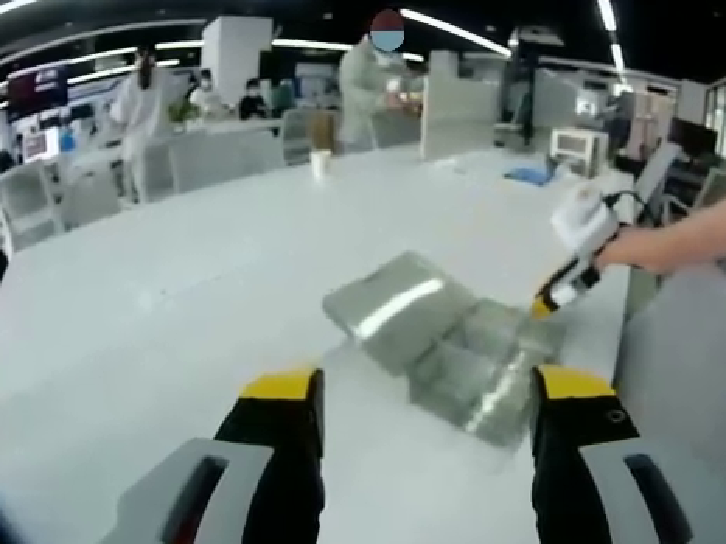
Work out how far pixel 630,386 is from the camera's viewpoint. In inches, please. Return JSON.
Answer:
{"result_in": 11.3}
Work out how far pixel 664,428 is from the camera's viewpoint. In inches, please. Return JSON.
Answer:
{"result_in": 7.5}
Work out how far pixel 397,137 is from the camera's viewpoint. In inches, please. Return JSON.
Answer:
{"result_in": 65.4}
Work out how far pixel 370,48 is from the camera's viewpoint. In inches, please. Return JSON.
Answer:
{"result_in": 58.8}
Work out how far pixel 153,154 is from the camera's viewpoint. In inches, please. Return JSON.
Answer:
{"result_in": 52.4}
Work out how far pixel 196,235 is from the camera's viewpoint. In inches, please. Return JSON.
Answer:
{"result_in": 27.5}
